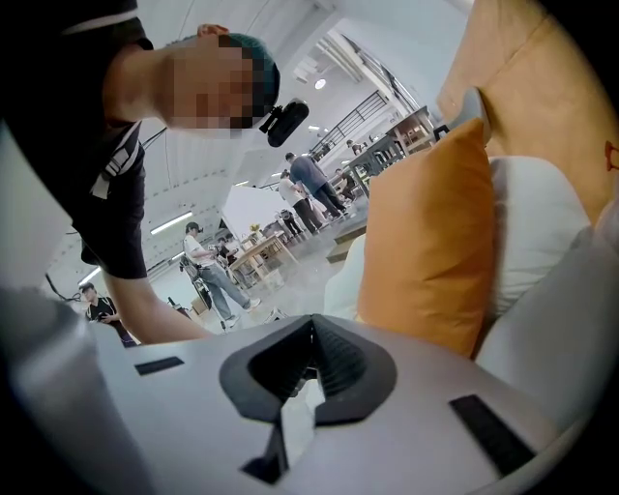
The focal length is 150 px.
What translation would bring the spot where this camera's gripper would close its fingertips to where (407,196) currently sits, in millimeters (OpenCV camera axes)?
(216, -154, 164)

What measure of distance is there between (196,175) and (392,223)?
393.4cm

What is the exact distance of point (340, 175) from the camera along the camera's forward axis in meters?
4.62

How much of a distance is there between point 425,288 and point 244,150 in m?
3.60

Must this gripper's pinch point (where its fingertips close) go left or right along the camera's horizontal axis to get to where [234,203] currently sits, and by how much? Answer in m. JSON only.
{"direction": "left", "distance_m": 2.600}

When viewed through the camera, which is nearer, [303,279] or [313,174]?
[303,279]

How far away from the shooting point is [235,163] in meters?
2.93

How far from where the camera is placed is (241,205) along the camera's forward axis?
474.1cm

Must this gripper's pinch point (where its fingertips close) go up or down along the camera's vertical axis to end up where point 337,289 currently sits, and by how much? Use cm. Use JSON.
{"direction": "down", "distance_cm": 15.8}

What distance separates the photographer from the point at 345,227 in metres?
2.23

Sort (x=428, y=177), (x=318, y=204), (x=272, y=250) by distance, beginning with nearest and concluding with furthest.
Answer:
(x=428, y=177)
(x=318, y=204)
(x=272, y=250)

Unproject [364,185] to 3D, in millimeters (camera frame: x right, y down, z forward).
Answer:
(878, -950, 2189)

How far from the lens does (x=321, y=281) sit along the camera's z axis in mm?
1734

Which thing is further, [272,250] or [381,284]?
[272,250]

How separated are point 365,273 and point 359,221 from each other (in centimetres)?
172.5

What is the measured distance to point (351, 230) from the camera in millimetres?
1929

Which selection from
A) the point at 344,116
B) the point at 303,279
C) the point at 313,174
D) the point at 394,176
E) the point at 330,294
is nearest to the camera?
the point at 394,176

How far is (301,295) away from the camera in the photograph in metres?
1.77

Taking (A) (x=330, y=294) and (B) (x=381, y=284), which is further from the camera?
(A) (x=330, y=294)

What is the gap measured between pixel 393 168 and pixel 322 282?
1519mm

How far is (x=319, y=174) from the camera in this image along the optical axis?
2.73 m

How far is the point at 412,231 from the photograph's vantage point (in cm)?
25.8

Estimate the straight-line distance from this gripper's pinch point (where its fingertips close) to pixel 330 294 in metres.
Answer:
0.59

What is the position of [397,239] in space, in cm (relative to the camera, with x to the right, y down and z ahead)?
(19.2, -1.0, 29.4)

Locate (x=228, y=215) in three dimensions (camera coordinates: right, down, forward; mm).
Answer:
(-2718, -960, 4477)

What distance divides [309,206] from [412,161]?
310.4 cm

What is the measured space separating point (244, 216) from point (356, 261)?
16.027 ft
